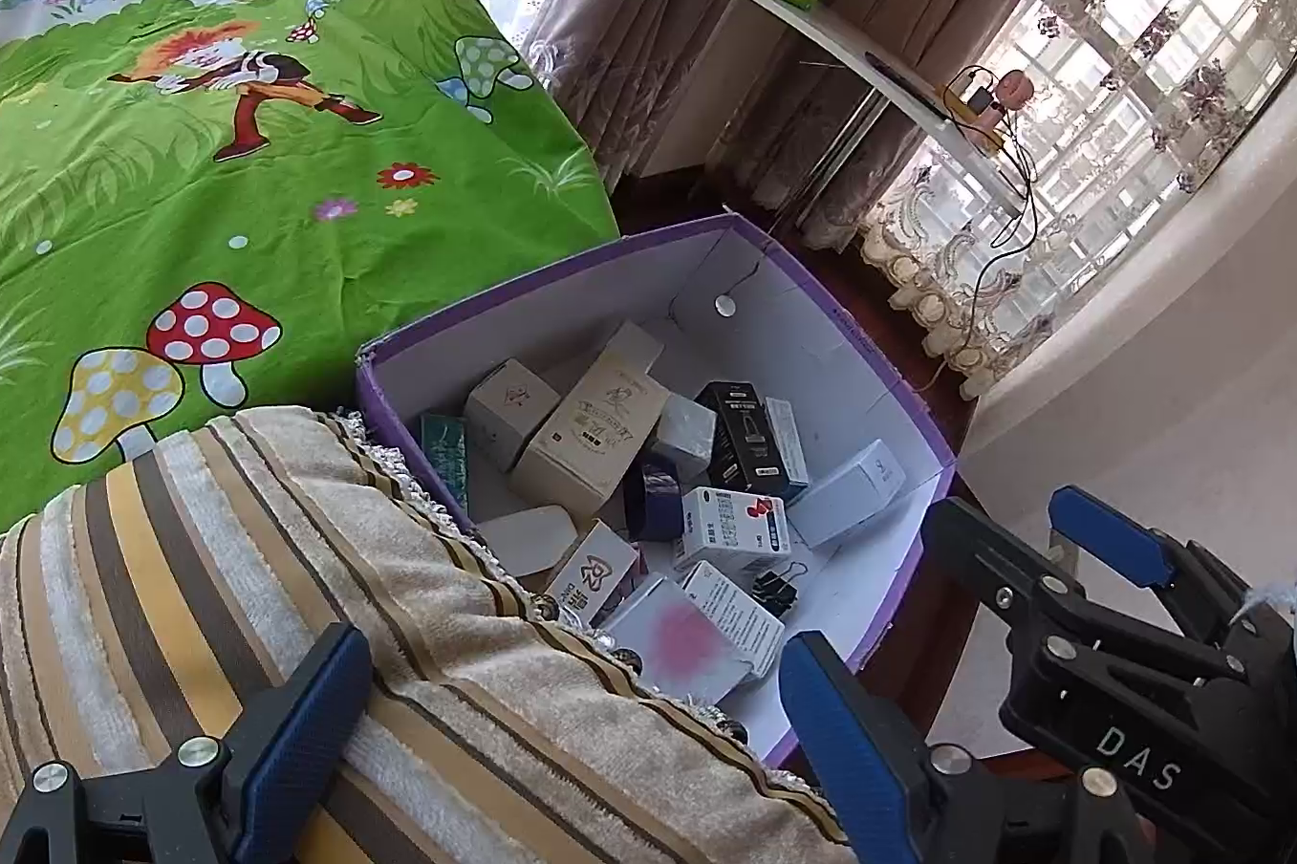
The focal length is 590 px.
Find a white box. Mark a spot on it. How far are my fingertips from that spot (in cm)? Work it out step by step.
Where the fingertips would meet: pixel (571, 626), depth: about 13.1 cm
White box: pixel (511, 403), depth: about 32.8 cm
Forward = object depth - fingertip depth = 32.8 - 13.1 = 19.7 cm
Right of the fingertips: about -3.4 cm
Down from the fingertips: about -7.3 cm
Distance = sqrt(forward^2 + right^2 + down^2) = sqrt(19.7^2 + (-3.4)^2 + (-7.3)^2) = 21.3 cm
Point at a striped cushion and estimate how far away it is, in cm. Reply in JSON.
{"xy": [532, 839], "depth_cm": 8.3}
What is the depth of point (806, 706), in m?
0.093
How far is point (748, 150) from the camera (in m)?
1.447
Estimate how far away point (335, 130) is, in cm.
30.6
